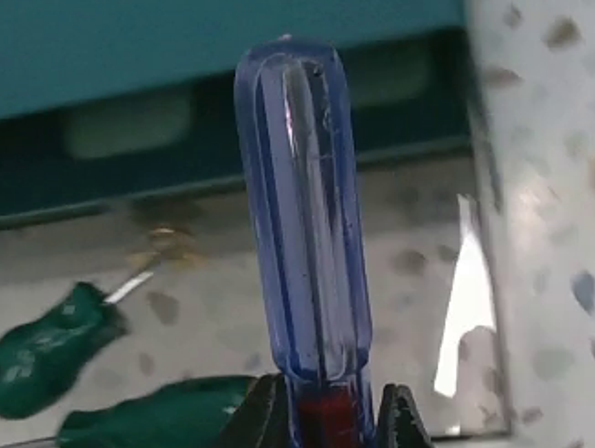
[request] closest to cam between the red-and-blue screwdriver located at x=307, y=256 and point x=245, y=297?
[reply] The red-and-blue screwdriver located at x=307, y=256.
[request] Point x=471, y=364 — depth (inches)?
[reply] Approx. 13 in.
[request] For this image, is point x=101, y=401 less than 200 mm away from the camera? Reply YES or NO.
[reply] NO.
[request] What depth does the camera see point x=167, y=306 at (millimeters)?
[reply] Approx. 403 mm.
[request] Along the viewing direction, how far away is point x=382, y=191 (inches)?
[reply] Approx. 15 in.
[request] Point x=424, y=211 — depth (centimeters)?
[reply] Approx. 38 cm.
